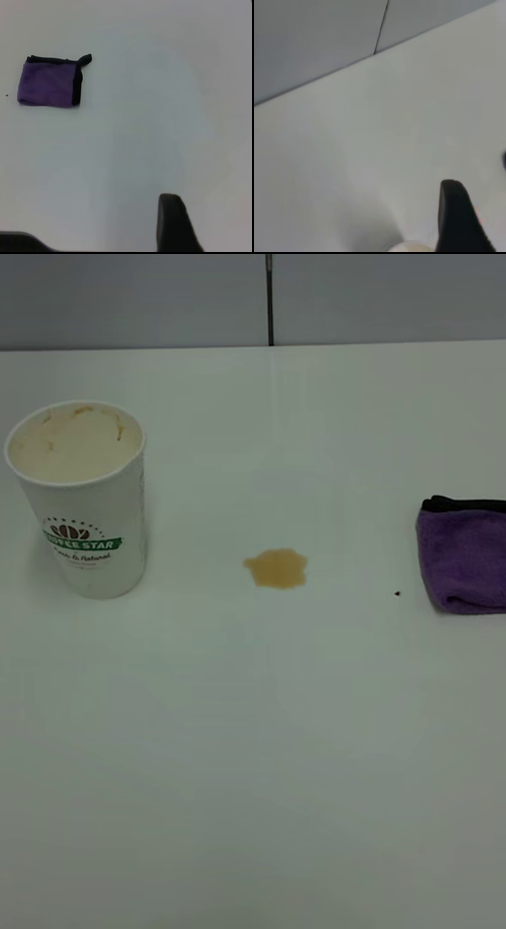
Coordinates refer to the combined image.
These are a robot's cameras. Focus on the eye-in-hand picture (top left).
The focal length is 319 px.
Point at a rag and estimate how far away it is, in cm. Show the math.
Pixel: (50, 82)
Opposite edges: (21, 77), (82, 81)
Span in the image = √((82 - 21)² + (81 - 77)²) = 61 px
Actual span ≈ 11.3 cm
Distance = focal length · actual span / span in the image = 319 · 11.3 / 61 = 59.1 cm
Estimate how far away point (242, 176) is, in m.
0.51
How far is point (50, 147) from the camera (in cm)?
53.1
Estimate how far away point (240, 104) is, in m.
0.58
